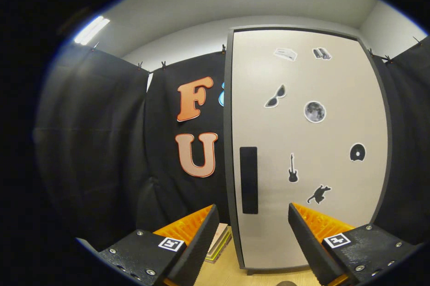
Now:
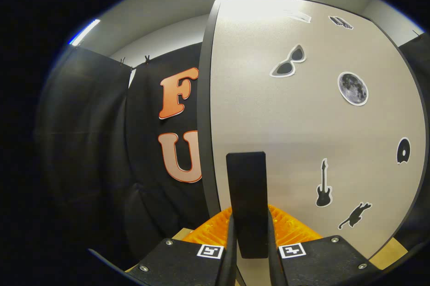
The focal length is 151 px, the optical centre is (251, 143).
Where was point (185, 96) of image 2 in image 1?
[200, 103]
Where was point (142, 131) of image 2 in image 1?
[160, 131]
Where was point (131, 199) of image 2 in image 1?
[145, 191]
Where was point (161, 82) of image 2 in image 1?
[179, 89]
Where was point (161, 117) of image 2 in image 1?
[178, 119]
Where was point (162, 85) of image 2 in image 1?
[180, 91]
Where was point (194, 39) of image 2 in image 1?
[209, 48]
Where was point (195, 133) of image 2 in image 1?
[209, 135]
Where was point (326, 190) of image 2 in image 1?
[294, 172]
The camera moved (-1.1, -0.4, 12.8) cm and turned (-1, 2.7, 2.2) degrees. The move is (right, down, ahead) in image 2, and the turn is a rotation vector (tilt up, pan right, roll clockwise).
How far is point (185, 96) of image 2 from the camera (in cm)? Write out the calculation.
Same point in image 1: (200, 103)
Lens distortion: too large to triangulate
Estimated depth ≈ 68.6 cm
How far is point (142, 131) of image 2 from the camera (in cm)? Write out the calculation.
Same point in image 1: (160, 131)
Lens distortion: too large to triangulate
Estimated depth ≈ 73.4 cm
